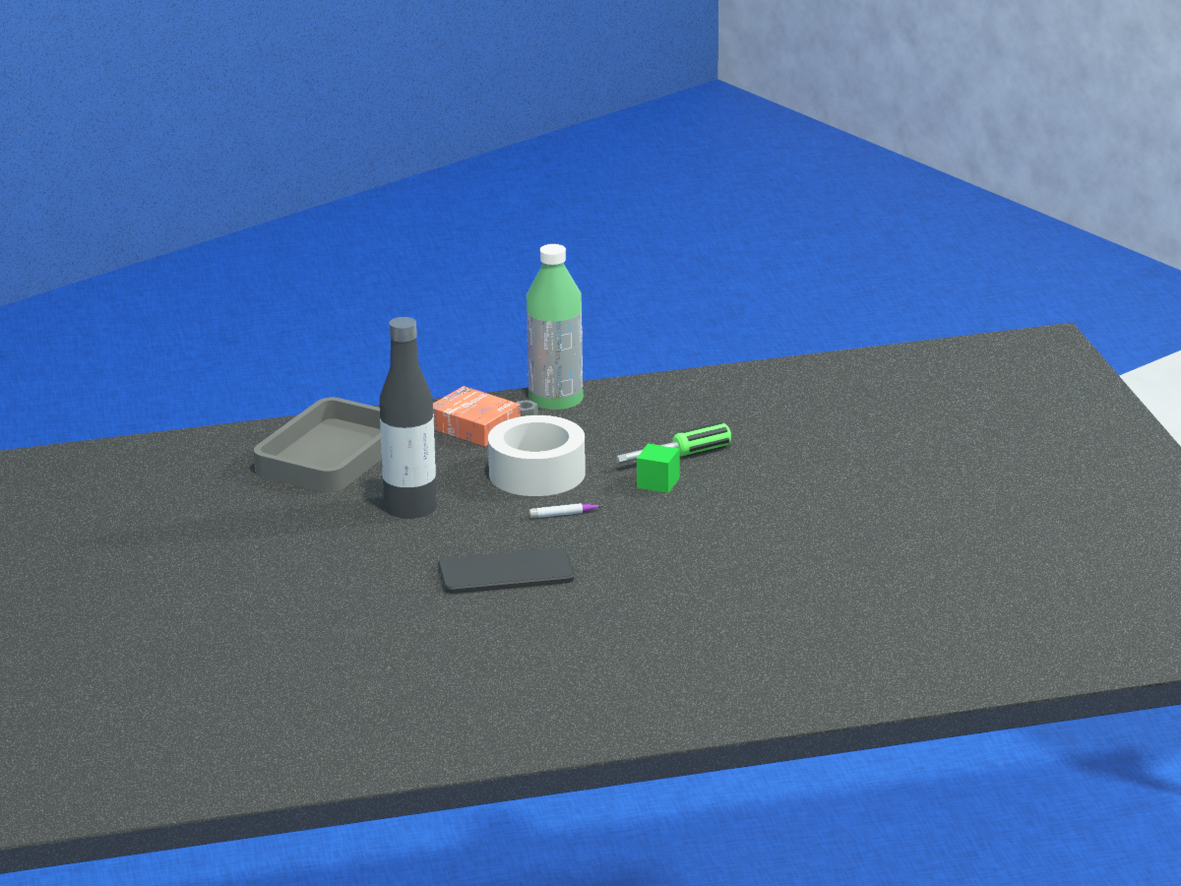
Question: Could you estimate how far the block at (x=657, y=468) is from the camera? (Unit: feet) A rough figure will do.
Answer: 13 feet or so.

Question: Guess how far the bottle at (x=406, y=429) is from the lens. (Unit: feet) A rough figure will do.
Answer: 13 feet or so.

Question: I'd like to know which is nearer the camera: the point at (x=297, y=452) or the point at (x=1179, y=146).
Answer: The point at (x=297, y=452) is in front.

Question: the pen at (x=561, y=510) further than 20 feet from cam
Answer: no

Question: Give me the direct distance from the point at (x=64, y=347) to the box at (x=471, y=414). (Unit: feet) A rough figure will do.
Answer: Best guess: 8 feet.

